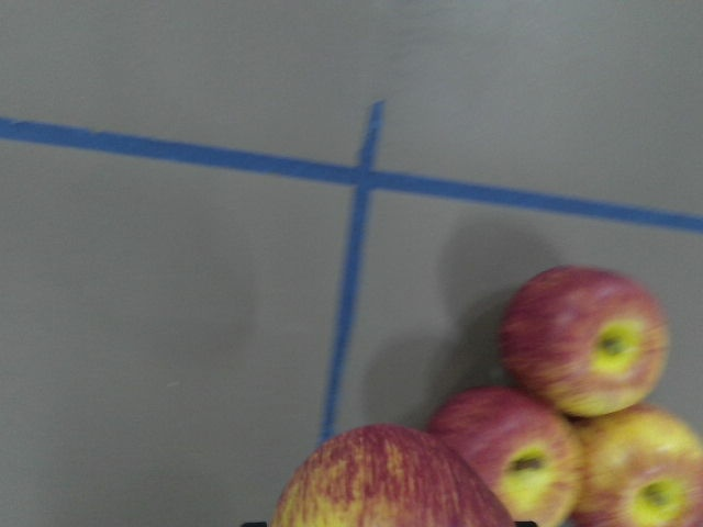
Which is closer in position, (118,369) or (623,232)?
(118,369)

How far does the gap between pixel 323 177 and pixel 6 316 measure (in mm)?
164

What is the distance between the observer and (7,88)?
233mm

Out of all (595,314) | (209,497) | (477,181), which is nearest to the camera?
(595,314)

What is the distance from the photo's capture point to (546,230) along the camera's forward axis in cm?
28.8

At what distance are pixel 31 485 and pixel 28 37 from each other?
0.689 ft

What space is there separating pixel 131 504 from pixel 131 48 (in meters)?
0.221

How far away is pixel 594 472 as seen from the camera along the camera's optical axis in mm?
246

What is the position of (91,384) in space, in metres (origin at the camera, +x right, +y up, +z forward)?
(-0.124, -0.057, 0.244)

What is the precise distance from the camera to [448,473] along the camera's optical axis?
0.133 metres

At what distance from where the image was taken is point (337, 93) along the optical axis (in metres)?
0.262

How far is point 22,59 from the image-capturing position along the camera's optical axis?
23.4cm

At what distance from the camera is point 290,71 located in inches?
10.13

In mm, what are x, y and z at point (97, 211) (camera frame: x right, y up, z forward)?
(-121, 26, 242)

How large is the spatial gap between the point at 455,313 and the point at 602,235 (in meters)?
0.100

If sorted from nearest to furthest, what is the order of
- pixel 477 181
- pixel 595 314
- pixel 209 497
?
pixel 595 314 → pixel 209 497 → pixel 477 181

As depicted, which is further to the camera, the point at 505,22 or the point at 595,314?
the point at 505,22

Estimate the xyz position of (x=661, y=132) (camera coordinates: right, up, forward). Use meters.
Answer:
(0.184, 0.079, 0.301)

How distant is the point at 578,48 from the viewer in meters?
0.288

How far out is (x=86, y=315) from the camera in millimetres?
243

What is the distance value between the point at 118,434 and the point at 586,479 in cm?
22.8

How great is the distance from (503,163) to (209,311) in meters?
0.176
